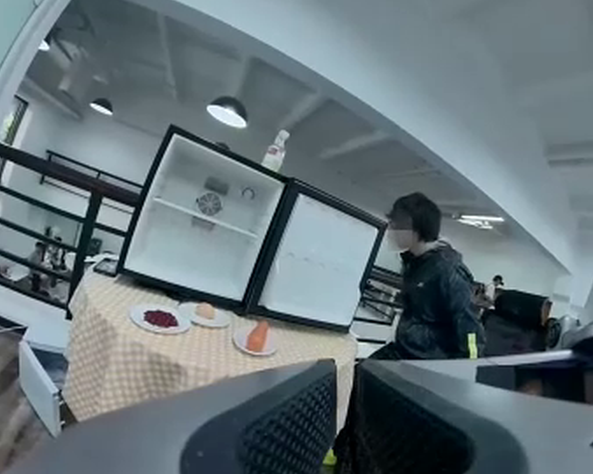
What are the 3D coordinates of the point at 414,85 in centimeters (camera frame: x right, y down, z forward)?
(98.0, -132.2, 192.7)

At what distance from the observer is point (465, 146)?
218.8 cm

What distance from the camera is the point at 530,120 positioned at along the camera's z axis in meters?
2.484

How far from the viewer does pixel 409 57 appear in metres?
1.887

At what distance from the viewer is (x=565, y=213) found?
10.610 ft

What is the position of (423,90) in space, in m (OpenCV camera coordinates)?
(1.083, -1.309, 1.965)

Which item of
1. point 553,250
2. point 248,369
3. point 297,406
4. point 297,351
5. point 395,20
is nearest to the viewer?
point 297,406

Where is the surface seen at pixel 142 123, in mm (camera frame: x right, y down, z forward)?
(-2609, -1836, 4048)

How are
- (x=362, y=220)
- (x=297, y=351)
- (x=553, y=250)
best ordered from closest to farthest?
(x=297, y=351), (x=362, y=220), (x=553, y=250)

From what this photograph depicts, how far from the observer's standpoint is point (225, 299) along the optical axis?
2.875ft

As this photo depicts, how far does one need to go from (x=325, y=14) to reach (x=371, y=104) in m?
0.786

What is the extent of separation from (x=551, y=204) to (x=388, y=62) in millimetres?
3583

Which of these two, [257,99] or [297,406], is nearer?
[297,406]

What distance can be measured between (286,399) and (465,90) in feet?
10.115

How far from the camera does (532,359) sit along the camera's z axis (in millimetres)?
87

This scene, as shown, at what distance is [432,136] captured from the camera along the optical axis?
6.662 ft

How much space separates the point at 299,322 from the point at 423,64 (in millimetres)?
2402

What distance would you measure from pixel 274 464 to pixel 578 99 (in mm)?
3975

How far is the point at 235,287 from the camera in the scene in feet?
3.139

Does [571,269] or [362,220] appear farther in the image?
[571,269]

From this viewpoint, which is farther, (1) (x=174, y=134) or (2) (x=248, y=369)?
(1) (x=174, y=134)

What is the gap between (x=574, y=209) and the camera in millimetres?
3369

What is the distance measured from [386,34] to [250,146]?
2.896m
